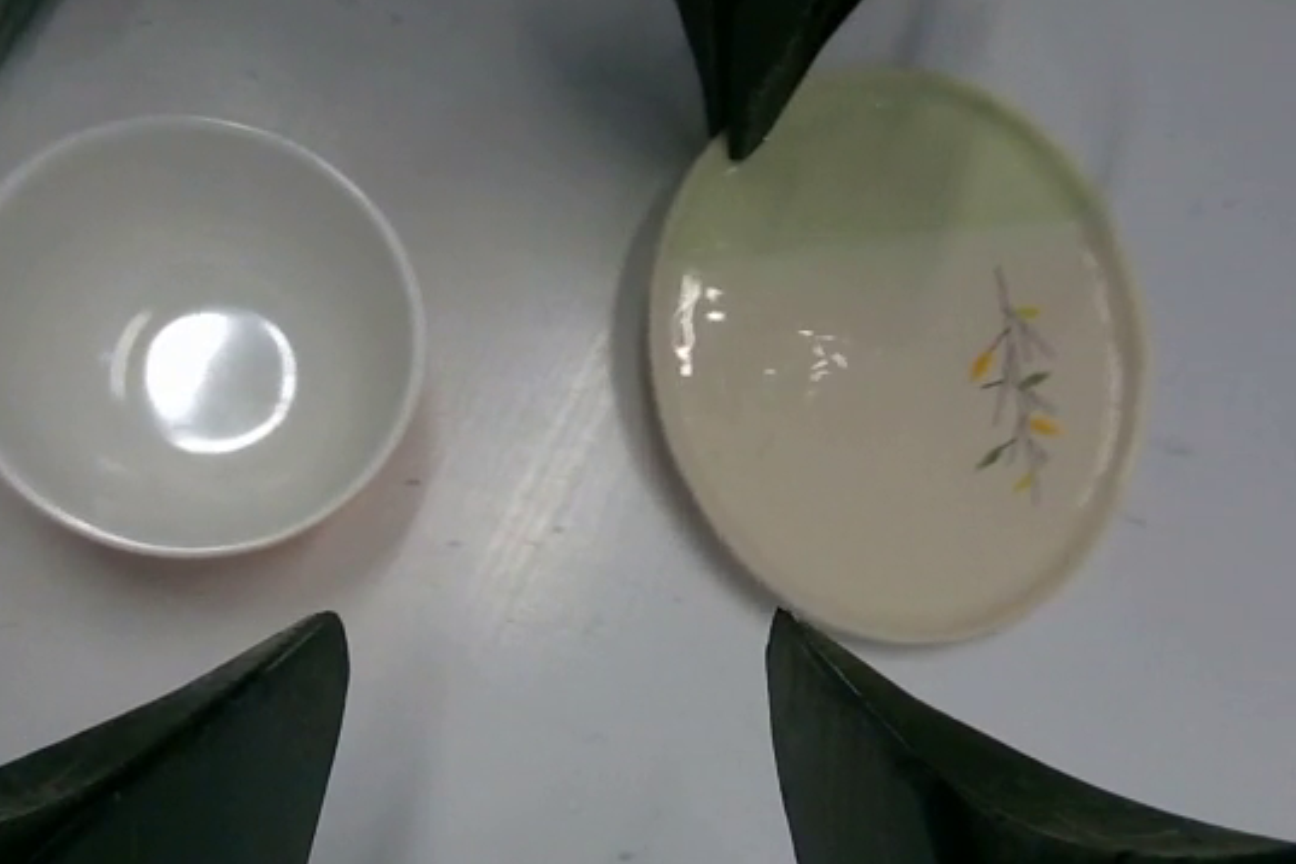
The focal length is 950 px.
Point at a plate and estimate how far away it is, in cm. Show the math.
Pixel: (896, 382)
Opposite edges: (894, 68), (894, 643)
Size in pixels = 643 − 68 = 575 px
Actual size ≈ 22.6 cm
Distance from the camera = focal length × actual size / size in pixels = 950 × 22.6 / 575 = 37.3 cm
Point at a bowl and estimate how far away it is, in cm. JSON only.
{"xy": [182, 336], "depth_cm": 27.9}
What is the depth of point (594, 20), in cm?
34.4
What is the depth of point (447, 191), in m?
0.322
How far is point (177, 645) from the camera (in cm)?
28.5
